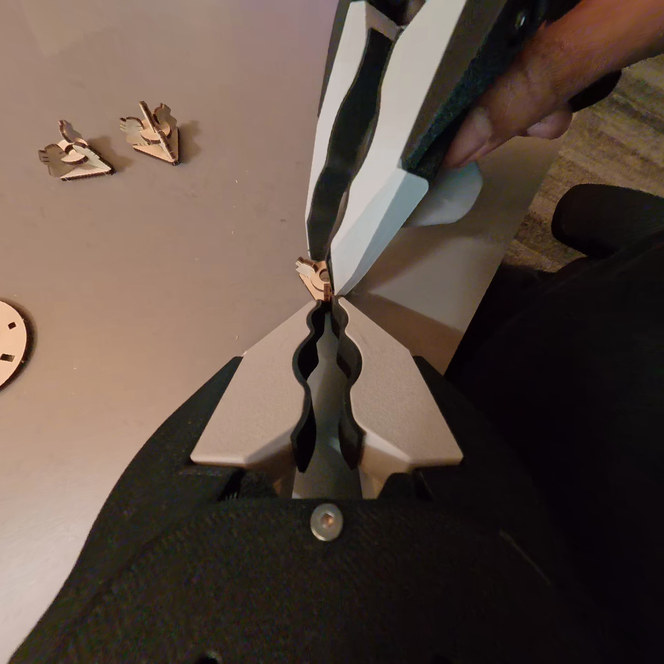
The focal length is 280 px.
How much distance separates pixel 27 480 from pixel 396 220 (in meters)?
0.193

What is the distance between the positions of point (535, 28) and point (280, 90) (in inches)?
7.35

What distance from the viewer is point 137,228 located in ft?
0.527

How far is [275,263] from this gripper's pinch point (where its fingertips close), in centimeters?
4.3

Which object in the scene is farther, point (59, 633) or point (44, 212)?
point (44, 212)

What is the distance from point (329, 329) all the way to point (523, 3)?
0.411 ft

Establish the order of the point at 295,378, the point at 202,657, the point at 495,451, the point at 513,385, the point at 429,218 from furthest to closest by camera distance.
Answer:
the point at 513,385, the point at 429,218, the point at 295,378, the point at 495,451, the point at 202,657

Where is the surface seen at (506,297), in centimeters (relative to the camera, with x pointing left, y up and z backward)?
(-11.2, 2.2, -17.8)

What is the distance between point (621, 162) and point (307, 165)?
1.717 m

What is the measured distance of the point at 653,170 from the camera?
1.190 metres

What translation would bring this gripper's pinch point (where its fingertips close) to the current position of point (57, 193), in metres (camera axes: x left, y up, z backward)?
(0.159, 0.066, -0.009)

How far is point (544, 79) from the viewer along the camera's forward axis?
8.3 centimetres

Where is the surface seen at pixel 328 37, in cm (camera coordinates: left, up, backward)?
(0.3, 22.8, -21.5)

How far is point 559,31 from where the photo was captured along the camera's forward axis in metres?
0.080

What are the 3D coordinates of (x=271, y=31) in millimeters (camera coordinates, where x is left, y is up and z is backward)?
(46, 229, -212)

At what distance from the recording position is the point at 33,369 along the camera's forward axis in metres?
0.136

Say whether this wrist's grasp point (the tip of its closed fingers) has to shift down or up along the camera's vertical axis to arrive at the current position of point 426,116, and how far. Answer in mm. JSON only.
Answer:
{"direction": "up", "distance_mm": 46}

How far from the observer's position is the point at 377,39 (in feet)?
0.329

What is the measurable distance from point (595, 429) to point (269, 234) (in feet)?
0.594

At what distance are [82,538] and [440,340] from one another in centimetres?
19.3

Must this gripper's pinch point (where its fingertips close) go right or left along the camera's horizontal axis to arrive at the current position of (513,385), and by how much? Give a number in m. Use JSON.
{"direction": "right", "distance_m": 0.093}

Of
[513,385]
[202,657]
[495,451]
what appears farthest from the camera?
[513,385]

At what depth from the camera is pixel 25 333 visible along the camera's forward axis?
138 millimetres

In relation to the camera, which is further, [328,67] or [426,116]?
[328,67]

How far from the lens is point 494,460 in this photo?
0.064 meters

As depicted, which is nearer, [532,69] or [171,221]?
[532,69]

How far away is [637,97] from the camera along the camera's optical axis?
1298 millimetres
